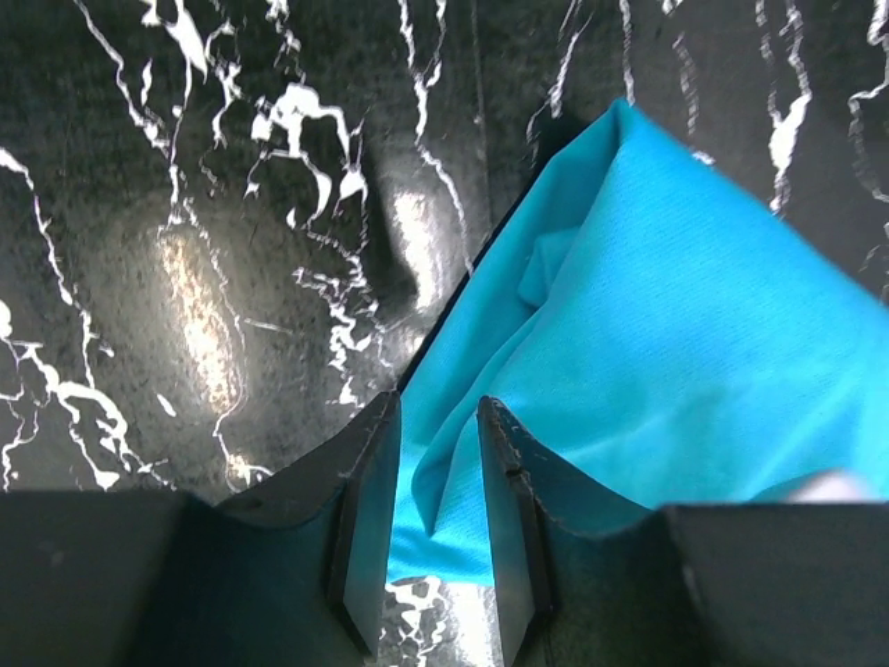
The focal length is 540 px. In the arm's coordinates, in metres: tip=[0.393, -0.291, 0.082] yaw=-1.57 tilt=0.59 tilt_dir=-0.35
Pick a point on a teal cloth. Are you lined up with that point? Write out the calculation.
Teal cloth: at (656, 325)
Where the gripper would land: (403, 334)
Offset right in the image ≈ 0.071 m
Offset up in the image ≈ 0.017 m
Image right, in the arm's axes = (cos(yaw), sin(yaw)) = (cos(-1.57), sin(-1.57)) = (0.001, -1.000)
Image up, in the arm's axes = (-sin(yaw), cos(yaw)) = (1.000, 0.001)
Move = offset right × image right + offset up × image up = 0.071 × (0.001, -1.000) + 0.017 × (1.000, 0.001) = (0.017, -0.071) m
New position = tip + move = (0.393, -0.291) + (0.017, -0.071) = (0.410, -0.362) m
Distance to move = √(0.017² + (-0.071)²) = 0.073 m
Lined up (within 0.02 m)? 0.073 ≥ 0.02, so no
